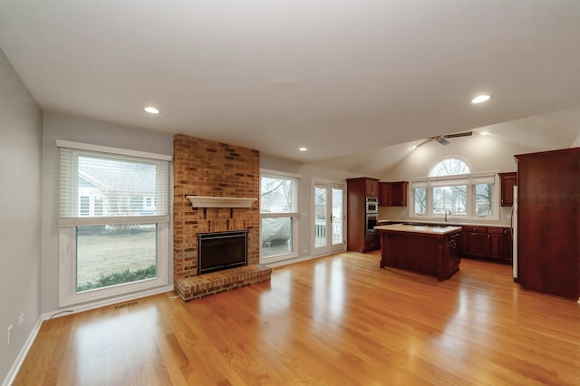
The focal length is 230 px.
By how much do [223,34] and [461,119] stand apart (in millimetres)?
2866

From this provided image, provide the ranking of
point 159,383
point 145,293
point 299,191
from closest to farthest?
1. point 159,383
2. point 145,293
3. point 299,191

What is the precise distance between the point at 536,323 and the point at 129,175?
5.29 metres

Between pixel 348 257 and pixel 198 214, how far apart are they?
3823 mm

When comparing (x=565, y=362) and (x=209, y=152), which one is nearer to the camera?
(x=565, y=362)

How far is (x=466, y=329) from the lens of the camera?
2453 mm

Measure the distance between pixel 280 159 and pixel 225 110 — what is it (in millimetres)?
2522

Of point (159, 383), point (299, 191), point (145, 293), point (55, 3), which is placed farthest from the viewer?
point (299, 191)

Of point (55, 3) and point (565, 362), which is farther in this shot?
point (565, 362)

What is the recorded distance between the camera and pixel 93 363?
6.36 ft

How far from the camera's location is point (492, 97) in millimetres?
2248

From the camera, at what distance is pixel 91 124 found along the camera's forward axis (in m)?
2.95

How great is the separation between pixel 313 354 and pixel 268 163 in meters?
3.56

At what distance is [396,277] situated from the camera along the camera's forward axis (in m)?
4.20

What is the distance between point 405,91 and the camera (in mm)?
2164

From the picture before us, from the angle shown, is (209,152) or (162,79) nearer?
(162,79)

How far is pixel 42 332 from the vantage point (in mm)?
2363

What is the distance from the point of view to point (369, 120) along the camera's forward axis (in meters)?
2.92

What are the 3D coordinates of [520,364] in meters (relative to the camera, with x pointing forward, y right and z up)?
(1.91, 1.89, -1.41)

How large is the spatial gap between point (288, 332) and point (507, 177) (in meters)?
6.26

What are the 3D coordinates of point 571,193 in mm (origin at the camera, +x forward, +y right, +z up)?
(3270, 3967, -6)

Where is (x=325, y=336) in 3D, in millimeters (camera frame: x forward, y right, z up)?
(2318, 358, -1436)

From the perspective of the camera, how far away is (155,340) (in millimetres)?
2262
